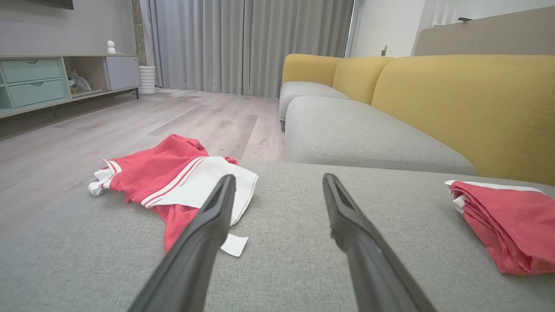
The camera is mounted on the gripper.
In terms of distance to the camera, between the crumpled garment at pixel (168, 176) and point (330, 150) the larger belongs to point (330, 150).
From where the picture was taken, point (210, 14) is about 3.2 m away.
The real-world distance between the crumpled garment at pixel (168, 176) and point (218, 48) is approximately 3.6 m.
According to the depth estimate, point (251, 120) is 2.2 m from the camera.
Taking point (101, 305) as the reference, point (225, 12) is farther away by 3.1 m.
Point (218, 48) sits 3.4 m from the camera.
